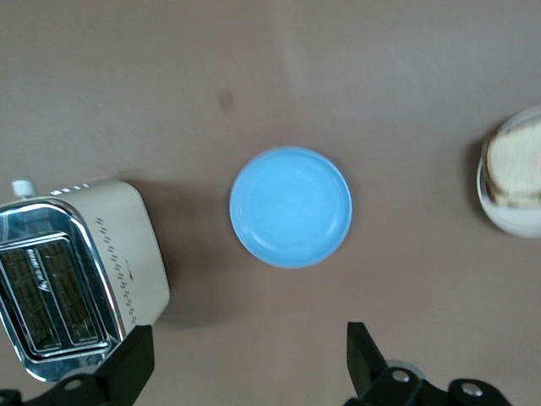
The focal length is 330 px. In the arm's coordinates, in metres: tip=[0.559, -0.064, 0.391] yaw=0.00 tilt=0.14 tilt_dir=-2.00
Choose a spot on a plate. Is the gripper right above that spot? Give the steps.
Plate: pixel (290, 200)
Going straight down, the gripper lands at: (280, 193)
Error right in the image ≈ 0.016 m
Error up in the image ≈ -0.013 m
Image right, in the arm's axes = (cos(yaw), sin(yaw)) = (cos(0.00), sin(0.00)) = (1.000, 0.000)
Image up, in the arm's axes = (-sin(yaw), cos(yaw)) = (0.000, 1.000)
Move = error right × image right + error up × image up = 0.016 × (1.000, 0.000) + (-0.013) × (0.000, 1.000) = (0.016, -0.013) m
New position = tip + move = (0.559, -0.064) + (0.016, -0.013) = (0.575, -0.077) m
Distance to move = √(0.016² + (-0.013)²) = 0.021 m
Lined up (within 0.02 m)? 0.021 ≥ 0.02, so no
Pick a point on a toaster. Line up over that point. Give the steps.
Toaster: pixel (83, 279)
Going straight down, the gripper lands at: (280, 193)
Error right in the image ≈ -0.242 m
Error up in the image ≈ -0.075 m
Image right, in the arm's axes = (cos(yaw), sin(yaw)) = (cos(0.00), sin(0.00)) = (1.000, 0.000)
Image up, in the arm's axes = (-sin(yaw), cos(yaw)) = (0.000, 1.000)
Move = error right × image right + error up × image up = -0.242 × (1.000, 0.000) + (-0.075) × (0.000, 1.000) = (-0.242, -0.075) m
New position = tip + move = (0.559, -0.064) + (-0.242, -0.075) = (0.317, -0.139) m
Distance to move = √((-0.242)² + (-0.075)²) = 0.253 m
Lined up before the move (within 0.02 m)? 0.253 ≥ 0.02, so no
